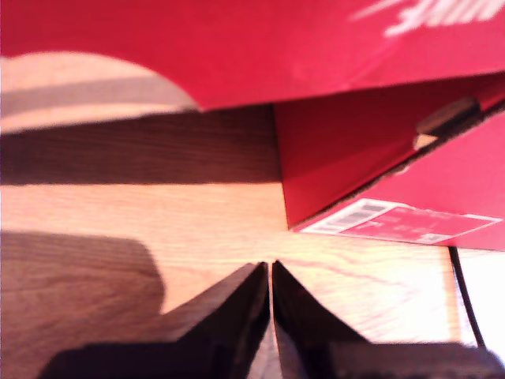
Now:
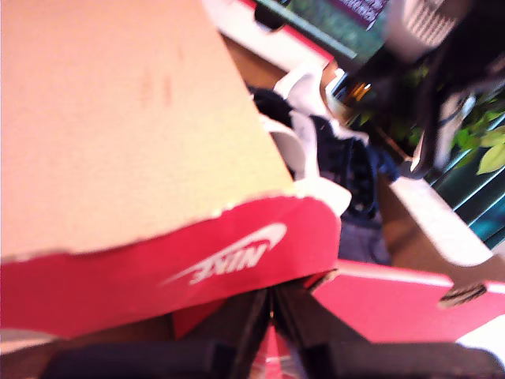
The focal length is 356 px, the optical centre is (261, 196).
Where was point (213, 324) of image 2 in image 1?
on the gripper
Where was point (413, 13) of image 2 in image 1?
out of view
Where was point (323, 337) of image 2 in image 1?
on the gripper
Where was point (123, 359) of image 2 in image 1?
on the gripper
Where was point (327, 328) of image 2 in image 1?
on the gripper
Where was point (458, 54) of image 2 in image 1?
out of view
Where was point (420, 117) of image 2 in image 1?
out of view
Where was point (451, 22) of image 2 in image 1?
out of view
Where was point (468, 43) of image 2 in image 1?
out of view
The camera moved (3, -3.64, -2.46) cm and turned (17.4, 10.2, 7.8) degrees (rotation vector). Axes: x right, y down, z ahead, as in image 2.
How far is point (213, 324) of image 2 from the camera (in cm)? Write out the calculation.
In image 1: it moves with the camera, so can't triangulate
Depth ≈ 8.7 cm
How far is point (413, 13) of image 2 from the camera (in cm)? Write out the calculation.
In image 1: out of view, so can't triangulate
Depth ≈ 20.3 cm
